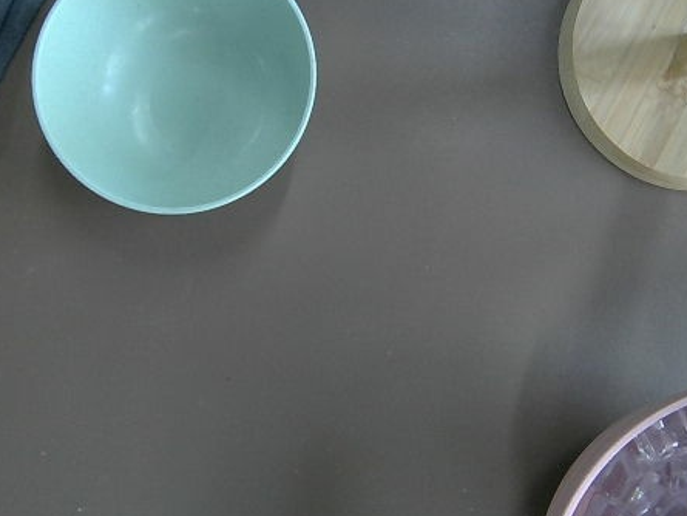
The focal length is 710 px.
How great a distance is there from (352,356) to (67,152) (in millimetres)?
177

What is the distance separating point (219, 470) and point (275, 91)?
0.203 metres

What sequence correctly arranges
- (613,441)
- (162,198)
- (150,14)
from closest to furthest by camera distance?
(613,441), (162,198), (150,14)

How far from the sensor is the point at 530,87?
39.5 centimetres

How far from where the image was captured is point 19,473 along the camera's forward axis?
1.284 ft

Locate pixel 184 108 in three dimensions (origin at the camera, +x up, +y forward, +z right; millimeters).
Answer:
(82, 393, -87)

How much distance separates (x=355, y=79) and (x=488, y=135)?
0.081m

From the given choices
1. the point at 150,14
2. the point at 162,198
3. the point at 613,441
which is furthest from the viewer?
the point at 150,14

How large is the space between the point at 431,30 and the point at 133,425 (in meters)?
0.271

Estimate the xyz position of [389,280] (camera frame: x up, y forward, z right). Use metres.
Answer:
(-0.012, 0.392, 0.026)

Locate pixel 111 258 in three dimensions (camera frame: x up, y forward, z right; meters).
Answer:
(0.000, 0.396, -0.125)

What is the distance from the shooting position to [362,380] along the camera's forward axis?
0.390 m

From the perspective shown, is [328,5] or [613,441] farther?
[328,5]

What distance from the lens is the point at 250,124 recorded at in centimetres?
39.0

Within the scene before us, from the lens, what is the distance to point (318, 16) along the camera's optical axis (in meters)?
0.400

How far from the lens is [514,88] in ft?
1.297

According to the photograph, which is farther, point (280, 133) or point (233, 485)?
point (233, 485)

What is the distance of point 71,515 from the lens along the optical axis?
39.0 cm

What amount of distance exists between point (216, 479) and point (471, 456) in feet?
0.448

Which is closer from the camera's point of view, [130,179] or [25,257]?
[130,179]

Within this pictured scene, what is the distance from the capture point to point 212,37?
0.388 meters

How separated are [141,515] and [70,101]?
8.54 inches

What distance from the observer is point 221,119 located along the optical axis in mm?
393
